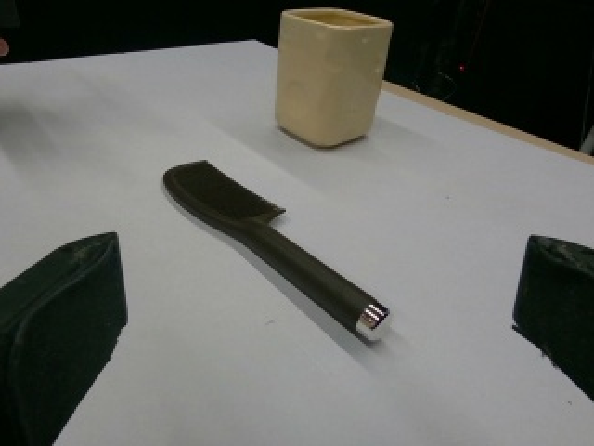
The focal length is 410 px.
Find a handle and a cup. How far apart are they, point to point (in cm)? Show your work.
Handle: pixel (336, 294), depth ≈ 21.2 cm
Cup: pixel (333, 41), depth ≈ 32.4 cm
Gap across the image ≈ 18.4 cm
Depth gap = 32.4 − 21.2 = 11.2 cm
Straight-line distance = √(gap across the image² + depth gap²) = √(18.4² + 11.2²) = 21.5 cm
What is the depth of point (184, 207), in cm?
29.2
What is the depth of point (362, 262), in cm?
26.0
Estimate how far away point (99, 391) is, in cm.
17.8
